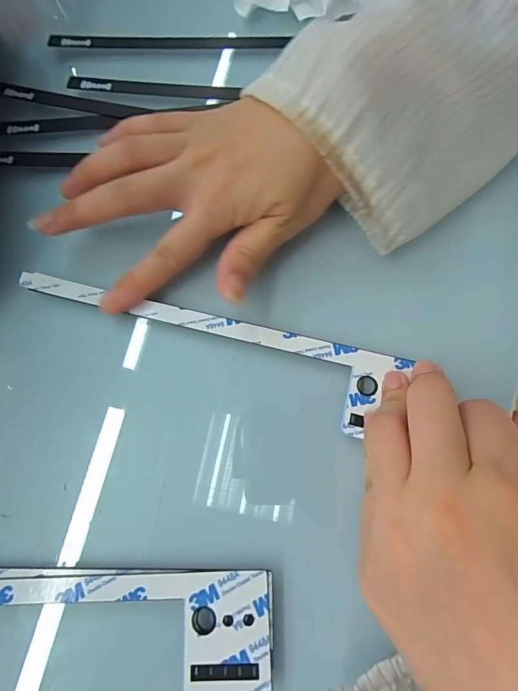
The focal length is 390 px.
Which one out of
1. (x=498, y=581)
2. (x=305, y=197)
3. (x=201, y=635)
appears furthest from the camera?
(x=305, y=197)

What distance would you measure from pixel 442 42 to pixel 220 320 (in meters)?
0.164

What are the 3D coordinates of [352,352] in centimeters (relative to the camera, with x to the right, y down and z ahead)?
(4.9, 0.4, 20.6)

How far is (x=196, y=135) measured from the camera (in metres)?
0.212

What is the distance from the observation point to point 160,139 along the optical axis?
21.2 centimetres

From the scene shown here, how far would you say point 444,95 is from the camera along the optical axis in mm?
190

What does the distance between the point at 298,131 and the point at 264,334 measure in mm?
100

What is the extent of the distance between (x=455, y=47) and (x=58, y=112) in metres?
0.243

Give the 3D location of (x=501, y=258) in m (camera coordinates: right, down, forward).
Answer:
(0.135, -0.048, 0.219)

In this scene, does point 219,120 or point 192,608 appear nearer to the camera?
point 192,608

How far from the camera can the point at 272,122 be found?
0.627 feet

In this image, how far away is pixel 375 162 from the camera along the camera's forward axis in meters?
0.190

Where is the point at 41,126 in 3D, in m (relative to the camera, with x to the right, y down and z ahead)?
(-0.146, -0.147, 0.264)

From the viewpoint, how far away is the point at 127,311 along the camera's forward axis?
217 mm

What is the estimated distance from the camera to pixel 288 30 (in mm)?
281

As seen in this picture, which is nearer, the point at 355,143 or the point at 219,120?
the point at 355,143

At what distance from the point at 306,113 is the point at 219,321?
0.110 meters

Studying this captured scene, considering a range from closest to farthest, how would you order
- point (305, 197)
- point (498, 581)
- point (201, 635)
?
point (498, 581) → point (201, 635) → point (305, 197)

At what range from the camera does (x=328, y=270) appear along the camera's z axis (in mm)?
231

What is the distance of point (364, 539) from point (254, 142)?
18.3cm

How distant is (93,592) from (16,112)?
0.297 meters

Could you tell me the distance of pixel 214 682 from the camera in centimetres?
16.2

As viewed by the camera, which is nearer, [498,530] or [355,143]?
[498,530]
